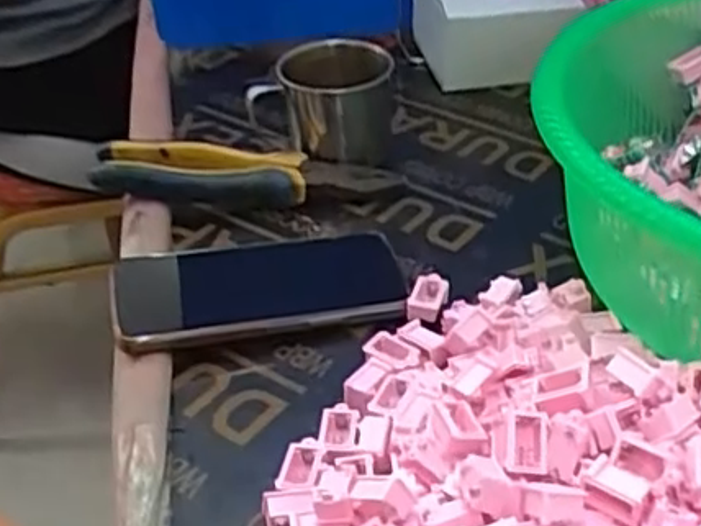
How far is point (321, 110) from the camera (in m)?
0.587
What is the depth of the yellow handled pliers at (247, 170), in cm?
59.1
